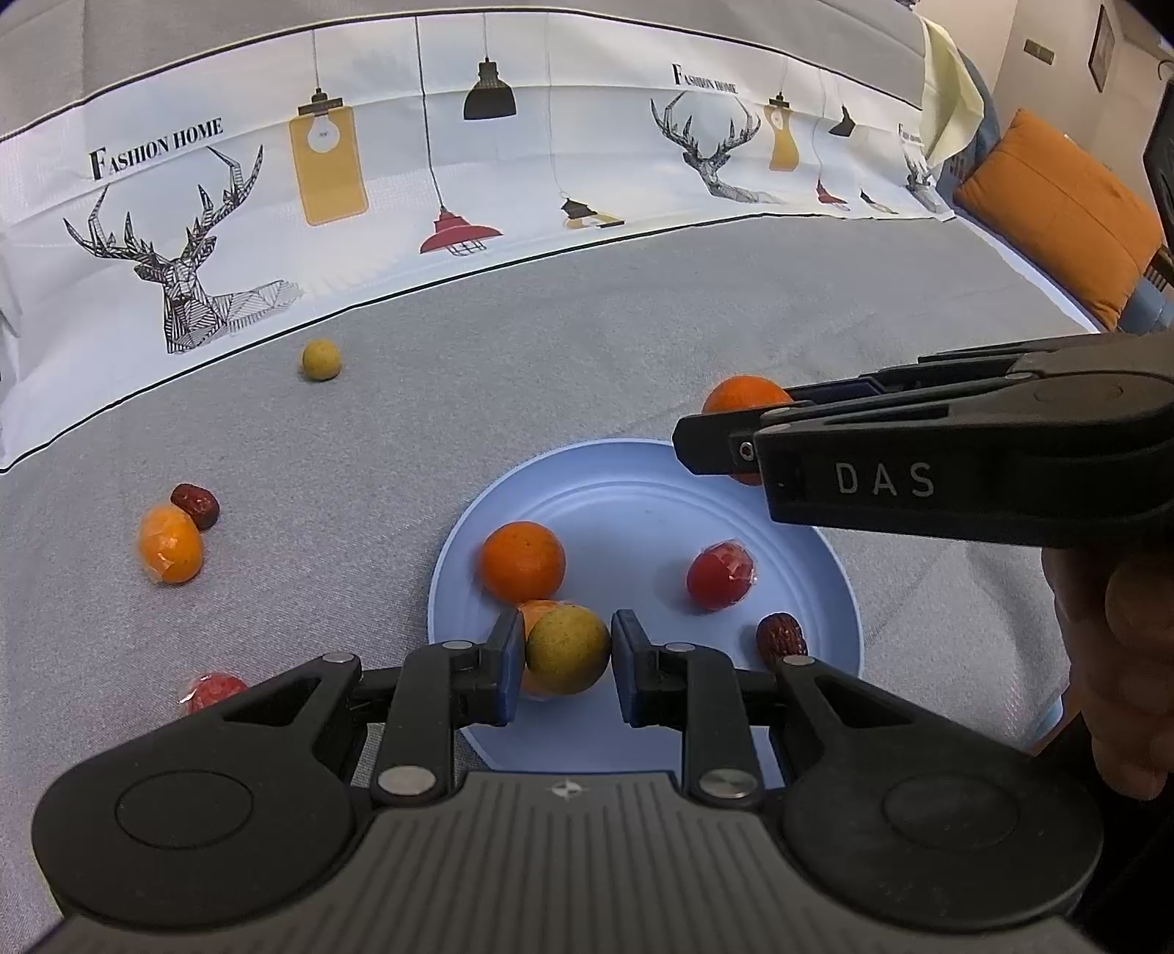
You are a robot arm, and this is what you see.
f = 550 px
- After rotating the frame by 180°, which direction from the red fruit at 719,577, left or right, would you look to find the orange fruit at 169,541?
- right
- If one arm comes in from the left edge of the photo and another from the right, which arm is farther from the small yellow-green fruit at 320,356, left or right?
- right
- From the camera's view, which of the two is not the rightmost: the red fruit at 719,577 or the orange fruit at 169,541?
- the orange fruit
